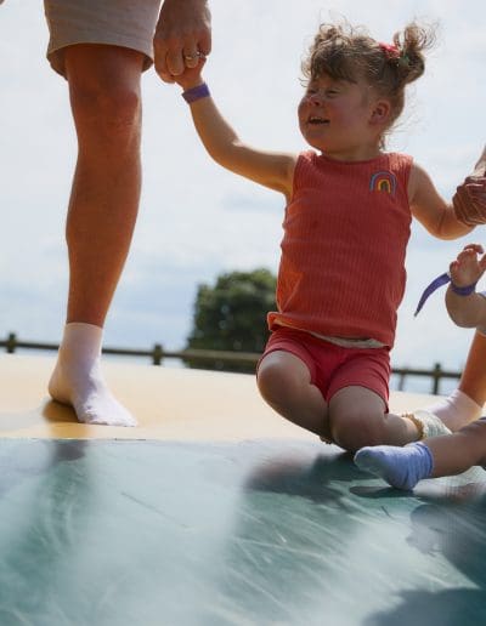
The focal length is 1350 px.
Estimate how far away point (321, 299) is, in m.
2.164
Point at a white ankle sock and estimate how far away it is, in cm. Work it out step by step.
Location: (85, 379)
Edges: (66, 324), (103, 424)
Apparent size = √((103 − 66)² + (424 − 324)²) = 107 px
Real size ≈ 17.8 cm
Distance = focal length × real size / apparent size = 1350 × 17.8 / 107 = 224.6 cm
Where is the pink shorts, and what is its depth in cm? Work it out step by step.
Location: (334, 363)
Edges: (269, 340), (388, 381)
Apparent size = √((388 − 269)² + (381 − 340)²) = 126 px
Real size ≈ 20.1 cm
Distance = focal length × real size / apparent size = 1350 × 20.1 / 126 = 215.4 cm
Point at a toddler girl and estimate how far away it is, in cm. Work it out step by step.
Location: (339, 234)
Edges: (335, 27), (343, 445)
Apparent size = √((343 − 335)² + (445 − 27)²) = 418 px
Real size ≈ 68.4 cm
Distance = focal length × real size / apparent size = 1350 × 68.4 / 418 = 220.9 cm
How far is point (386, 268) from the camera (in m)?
2.196
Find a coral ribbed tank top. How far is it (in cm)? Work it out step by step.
Location: (345, 246)
Edges: (331, 334), (360, 161)
Apparent size = √((360 − 331)² + (334 − 161)²) = 175 px
Real size ≈ 28.4 cm
Distance = focal length × real size / apparent size = 1350 × 28.4 / 175 = 219.1 cm
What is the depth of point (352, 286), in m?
2.167
